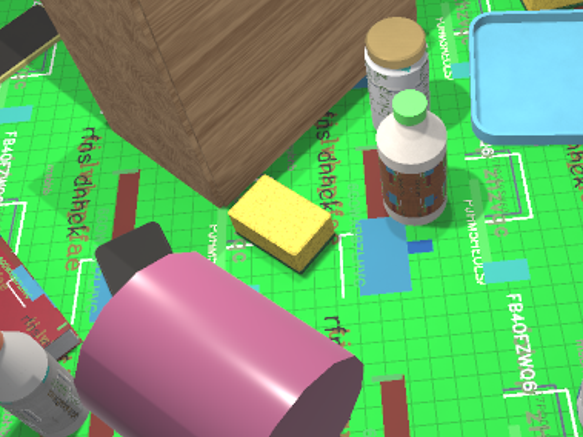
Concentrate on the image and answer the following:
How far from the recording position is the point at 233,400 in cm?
25.6

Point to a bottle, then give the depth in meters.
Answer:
(22, 379), 0.659 meters

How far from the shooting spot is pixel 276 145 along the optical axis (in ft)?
2.840

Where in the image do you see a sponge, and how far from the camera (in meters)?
(282, 223), 0.787 meters

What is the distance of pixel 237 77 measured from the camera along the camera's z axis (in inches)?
29.84

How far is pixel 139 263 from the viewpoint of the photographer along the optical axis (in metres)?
0.827

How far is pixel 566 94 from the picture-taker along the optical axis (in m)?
0.863

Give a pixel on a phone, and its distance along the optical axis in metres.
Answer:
[3,53], 1.018 metres

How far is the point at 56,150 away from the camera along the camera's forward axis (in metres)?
0.935

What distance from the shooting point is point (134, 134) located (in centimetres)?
88.3
